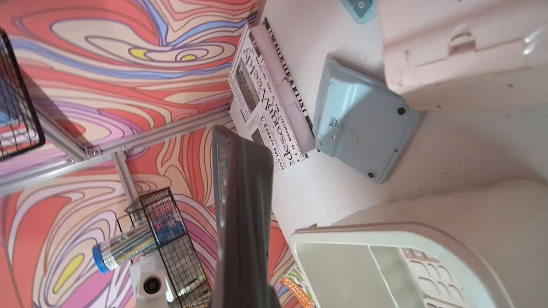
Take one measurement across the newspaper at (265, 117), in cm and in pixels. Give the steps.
True size ~ 25.1 cm
Edge pixels: (236, 50), (287, 167)
Size in the image = sqrt((287 - 236)**2 + (167 - 50)**2) = 128 px
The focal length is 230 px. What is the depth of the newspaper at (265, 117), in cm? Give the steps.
Depth = focal length * true size / size in the image = 230 * 25.1 / 128 = 45.1 cm
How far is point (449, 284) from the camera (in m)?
0.26
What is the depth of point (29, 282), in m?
0.57
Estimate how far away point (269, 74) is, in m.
0.41
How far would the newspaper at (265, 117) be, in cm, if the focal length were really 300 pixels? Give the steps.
Depth = focal length * true size / size in the image = 300 * 25.1 / 128 = 58.8 cm
